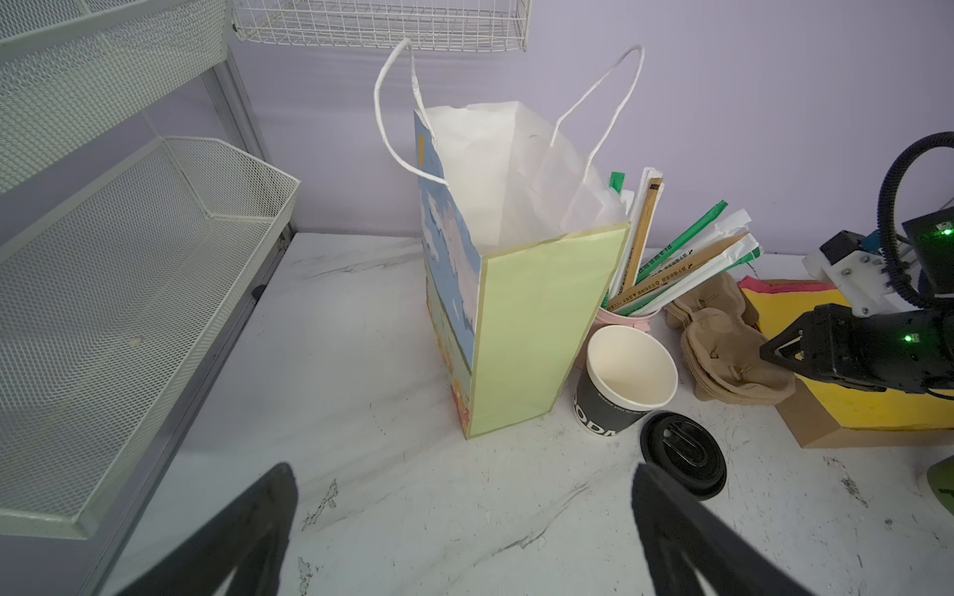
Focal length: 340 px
In the camera frame (x right, y down, z forward), what are the coordinates of the cup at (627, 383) if the origin is placed at the point where the gripper's fingertips meet? Use centimetres.
(18.1, 4.5, 28.5)

